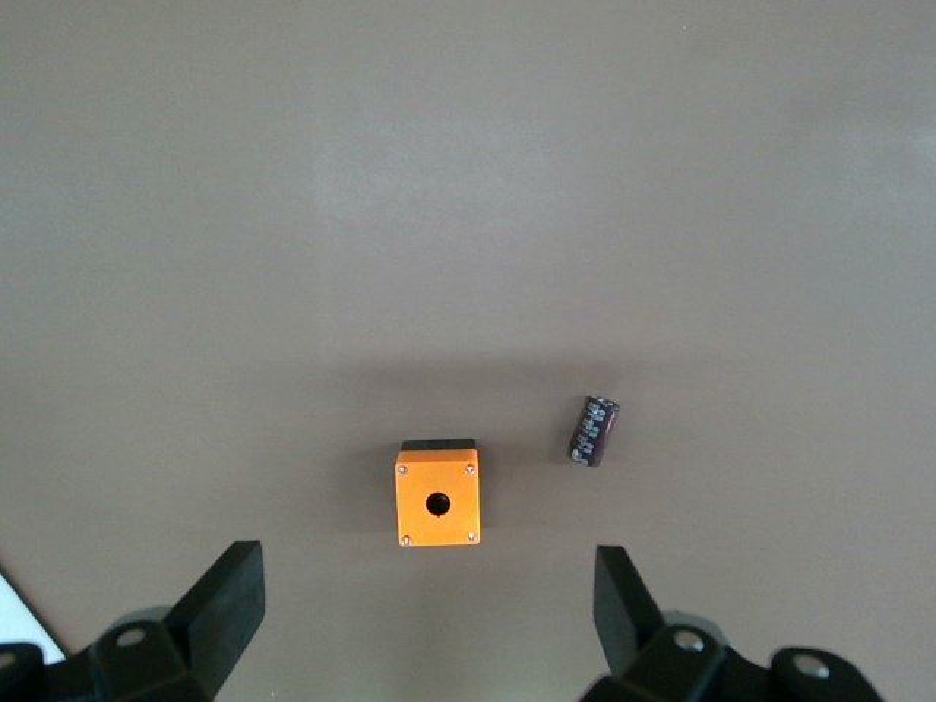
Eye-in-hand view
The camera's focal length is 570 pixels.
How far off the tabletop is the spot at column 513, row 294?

0 millimeters

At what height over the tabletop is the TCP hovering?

375 millimeters

